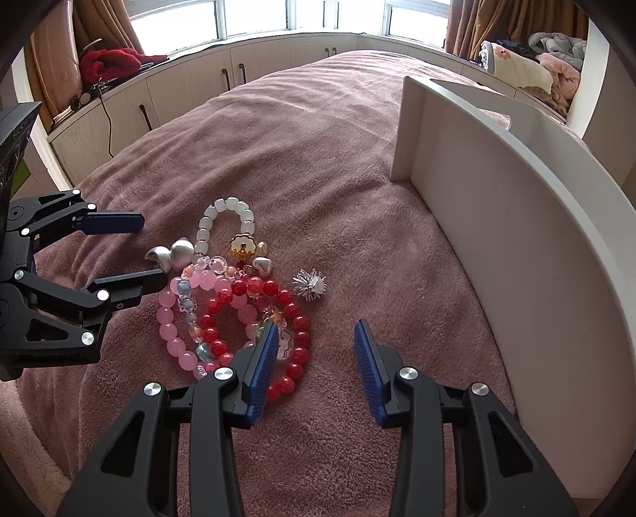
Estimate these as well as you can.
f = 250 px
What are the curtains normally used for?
Covering windows and blocking light
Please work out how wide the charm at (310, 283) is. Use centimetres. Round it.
I'd say 2 cm.
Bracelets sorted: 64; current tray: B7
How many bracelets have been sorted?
64 bracelets
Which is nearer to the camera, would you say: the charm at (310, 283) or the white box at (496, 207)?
The closer one is the white box.
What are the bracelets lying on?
The bracelets are lying on a pinkish-brown plush blanket.
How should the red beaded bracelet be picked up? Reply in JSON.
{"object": "red beaded bracelet", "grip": "gently pinch a few beads", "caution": "lift slowly so it doesn't snag on the other bracelets or stretch"}
